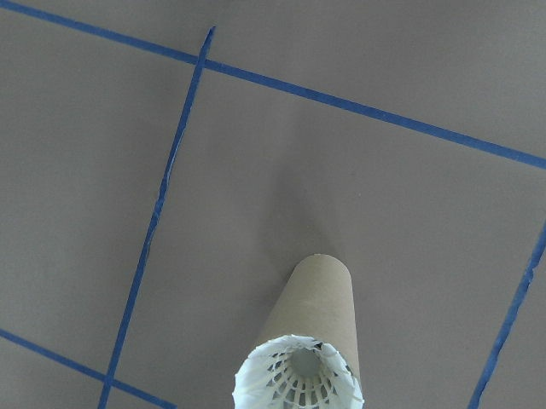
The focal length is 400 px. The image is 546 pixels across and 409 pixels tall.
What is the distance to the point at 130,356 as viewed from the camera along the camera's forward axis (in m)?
0.487

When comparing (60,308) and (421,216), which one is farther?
(60,308)

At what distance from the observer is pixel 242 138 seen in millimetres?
446

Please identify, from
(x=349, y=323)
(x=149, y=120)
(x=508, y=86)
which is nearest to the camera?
(x=349, y=323)

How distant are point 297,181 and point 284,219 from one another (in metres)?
0.044

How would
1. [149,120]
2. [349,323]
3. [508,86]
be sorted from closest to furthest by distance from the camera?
[349,323]
[508,86]
[149,120]

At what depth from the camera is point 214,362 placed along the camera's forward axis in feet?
1.538

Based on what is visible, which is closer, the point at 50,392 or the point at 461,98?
the point at 461,98

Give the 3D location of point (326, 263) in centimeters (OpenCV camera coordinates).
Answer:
(5.4, 5.2, 40.2)

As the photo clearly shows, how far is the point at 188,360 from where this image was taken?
47.4cm

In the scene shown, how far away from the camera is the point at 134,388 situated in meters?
0.489

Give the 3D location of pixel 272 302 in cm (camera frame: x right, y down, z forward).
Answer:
(0.0, 10.2, 45.2)

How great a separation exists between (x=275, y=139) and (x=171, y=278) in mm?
202

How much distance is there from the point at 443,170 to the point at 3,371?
1.931ft

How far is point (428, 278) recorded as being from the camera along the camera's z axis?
16.60 inches

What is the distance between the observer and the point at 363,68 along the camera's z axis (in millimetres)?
419

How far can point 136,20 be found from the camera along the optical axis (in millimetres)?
459

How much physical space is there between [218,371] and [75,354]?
18.6cm

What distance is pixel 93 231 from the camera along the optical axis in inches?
19.09

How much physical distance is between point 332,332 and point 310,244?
0.673 feet

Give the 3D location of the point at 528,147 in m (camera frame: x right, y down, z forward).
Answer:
(0.254, -0.064, 0.397)

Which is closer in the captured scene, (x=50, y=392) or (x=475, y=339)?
(x=475, y=339)

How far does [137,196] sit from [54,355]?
23.3cm
